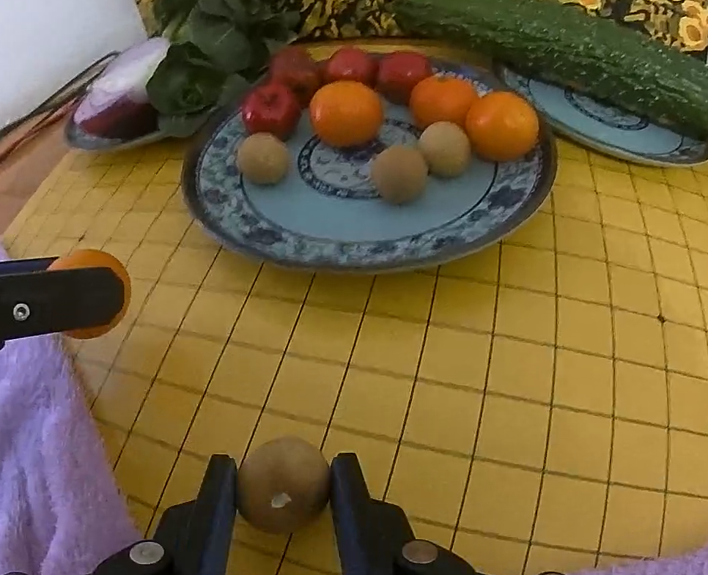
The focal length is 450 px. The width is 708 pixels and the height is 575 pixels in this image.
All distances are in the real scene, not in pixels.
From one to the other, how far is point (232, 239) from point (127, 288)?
0.155ft

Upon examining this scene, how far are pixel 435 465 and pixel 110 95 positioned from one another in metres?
0.262

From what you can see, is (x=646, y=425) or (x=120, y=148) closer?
(x=646, y=425)

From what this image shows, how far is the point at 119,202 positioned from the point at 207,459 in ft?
0.549

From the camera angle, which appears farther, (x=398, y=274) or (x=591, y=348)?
(x=398, y=274)

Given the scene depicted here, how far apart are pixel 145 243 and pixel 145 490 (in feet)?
0.402

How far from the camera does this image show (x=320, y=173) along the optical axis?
209 mm

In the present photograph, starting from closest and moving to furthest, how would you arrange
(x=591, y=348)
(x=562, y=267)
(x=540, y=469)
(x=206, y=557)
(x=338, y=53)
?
1. (x=206, y=557)
2. (x=540, y=469)
3. (x=591, y=348)
4. (x=562, y=267)
5. (x=338, y=53)

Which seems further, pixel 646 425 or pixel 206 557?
pixel 646 425

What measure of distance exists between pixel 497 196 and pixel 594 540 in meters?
0.135

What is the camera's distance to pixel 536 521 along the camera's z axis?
114 millimetres

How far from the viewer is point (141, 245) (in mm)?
204

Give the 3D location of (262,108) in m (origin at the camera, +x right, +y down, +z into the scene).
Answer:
(-0.043, -0.091, 0.211)

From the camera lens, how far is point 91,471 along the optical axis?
12.6 centimetres

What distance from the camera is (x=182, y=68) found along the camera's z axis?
22.9cm

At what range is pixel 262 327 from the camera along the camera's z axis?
0.166m

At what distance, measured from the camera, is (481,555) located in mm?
110

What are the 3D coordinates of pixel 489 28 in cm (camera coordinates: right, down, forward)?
(8.2, -15.0, 22.1)

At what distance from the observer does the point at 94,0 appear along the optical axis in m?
0.348

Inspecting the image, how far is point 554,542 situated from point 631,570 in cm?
2.7

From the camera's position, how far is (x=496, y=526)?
115 mm

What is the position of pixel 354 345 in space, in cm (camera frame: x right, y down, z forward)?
(0.0, 2.0, 15.7)

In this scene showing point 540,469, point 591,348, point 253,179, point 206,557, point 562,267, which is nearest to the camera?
point 206,557
